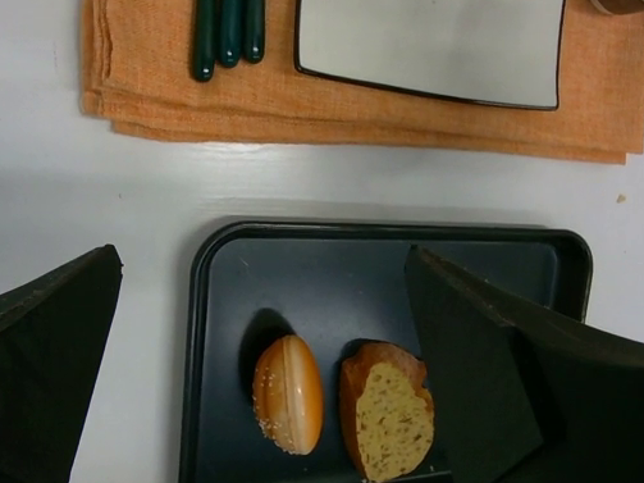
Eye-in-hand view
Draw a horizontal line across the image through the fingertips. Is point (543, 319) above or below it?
Below.
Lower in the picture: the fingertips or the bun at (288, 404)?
The bun at (288, 404).
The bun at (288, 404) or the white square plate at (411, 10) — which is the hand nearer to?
The bun.
